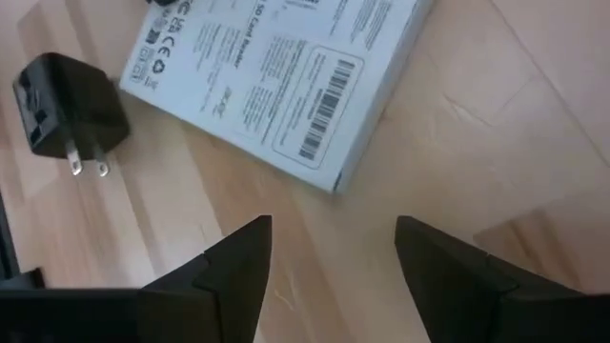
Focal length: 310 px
[request] Camera's-eye view: which sideways move, left or right, would carry the gripper clear of the metal prong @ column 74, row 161?
[reply] right
[request] Swiping the metal prong away from the gripper: left or right, from the camera's view?
[reply] left
